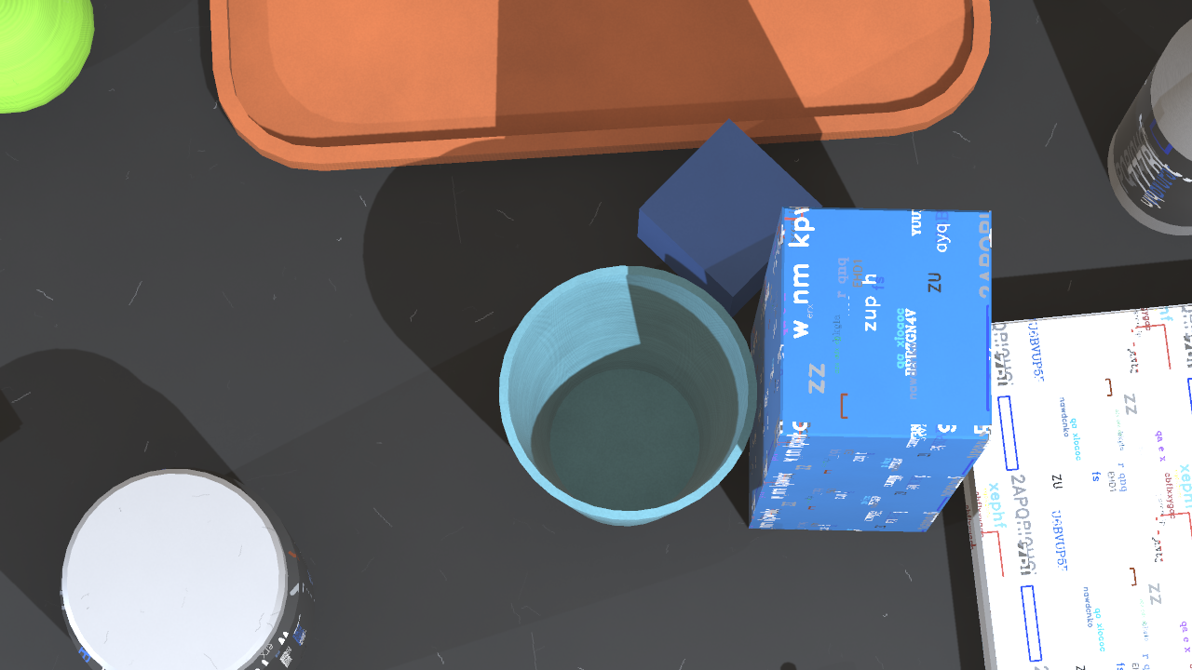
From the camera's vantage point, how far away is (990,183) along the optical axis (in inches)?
51.11

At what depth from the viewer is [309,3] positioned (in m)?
1.31

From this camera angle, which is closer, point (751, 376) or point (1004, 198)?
point (751, 376)

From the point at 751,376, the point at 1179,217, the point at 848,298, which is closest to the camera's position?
the point at 848,298

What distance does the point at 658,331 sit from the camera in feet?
4.04

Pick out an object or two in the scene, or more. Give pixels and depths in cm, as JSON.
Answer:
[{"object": "jar", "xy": [185, 578], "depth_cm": 117.4}, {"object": "block", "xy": [722, 216], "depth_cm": 124.8}]

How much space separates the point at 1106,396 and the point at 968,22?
0.514 feet

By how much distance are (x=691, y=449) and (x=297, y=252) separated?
16.3 cm

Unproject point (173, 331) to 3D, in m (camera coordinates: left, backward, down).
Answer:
(0.155, -1.287, -0.001)

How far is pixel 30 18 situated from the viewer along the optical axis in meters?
1.25

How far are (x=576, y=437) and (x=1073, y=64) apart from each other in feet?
0.77

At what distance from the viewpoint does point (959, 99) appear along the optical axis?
1.29m

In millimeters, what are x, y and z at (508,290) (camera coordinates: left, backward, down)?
(32, -1290, -16)

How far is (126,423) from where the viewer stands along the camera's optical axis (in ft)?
4.20

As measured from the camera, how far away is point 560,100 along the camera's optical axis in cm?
130.1

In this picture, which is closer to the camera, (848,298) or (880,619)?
(848,298)

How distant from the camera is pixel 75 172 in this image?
1298mm

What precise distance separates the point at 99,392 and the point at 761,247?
0.25 m
